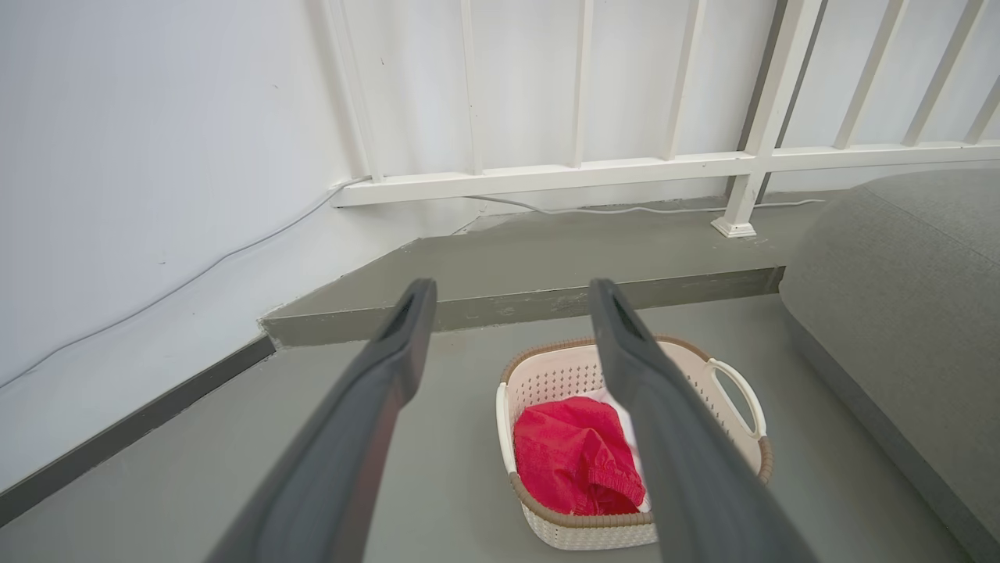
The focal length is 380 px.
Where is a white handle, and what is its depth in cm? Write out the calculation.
Location: (505, 428)
Opposite edges: (499, 387), (509, 472)
Size in the image = sqrt((509 - 499)^2 + (472 - 387)^2) = 86 px
Real size: about 9.6 cm
Distance = focal length * real size / size in the image = 380 * 9.6 / 86 = 42.4 cm
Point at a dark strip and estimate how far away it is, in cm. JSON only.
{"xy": [137, 424], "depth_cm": 59.6}
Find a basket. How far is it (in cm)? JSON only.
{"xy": [553, 372], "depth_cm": 55.4}
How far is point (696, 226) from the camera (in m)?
0.934
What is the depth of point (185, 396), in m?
0.644
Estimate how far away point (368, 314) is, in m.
0.733
